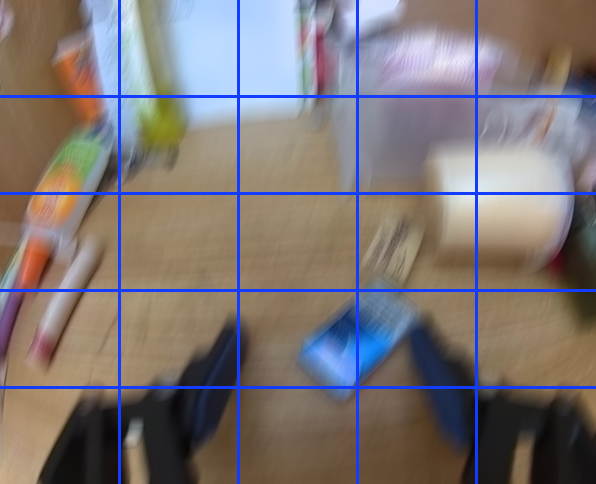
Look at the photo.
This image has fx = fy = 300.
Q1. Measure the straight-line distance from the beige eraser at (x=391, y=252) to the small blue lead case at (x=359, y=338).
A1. 2 inches

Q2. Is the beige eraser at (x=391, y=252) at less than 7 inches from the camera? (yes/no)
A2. Yes

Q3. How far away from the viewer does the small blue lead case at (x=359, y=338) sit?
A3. 4 inches

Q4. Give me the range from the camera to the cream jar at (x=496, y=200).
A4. 4 inches

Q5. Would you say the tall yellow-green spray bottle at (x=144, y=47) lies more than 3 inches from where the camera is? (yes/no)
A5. Yes

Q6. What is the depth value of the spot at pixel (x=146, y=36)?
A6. 7 inches

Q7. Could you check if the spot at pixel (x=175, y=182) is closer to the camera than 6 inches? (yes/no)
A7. No

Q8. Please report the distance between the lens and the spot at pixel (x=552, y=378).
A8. 4 inches

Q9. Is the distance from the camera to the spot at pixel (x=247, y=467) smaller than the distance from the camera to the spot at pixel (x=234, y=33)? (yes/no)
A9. Yes

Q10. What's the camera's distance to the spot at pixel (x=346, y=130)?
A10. 6 inches

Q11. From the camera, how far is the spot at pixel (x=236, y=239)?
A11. 7 inches

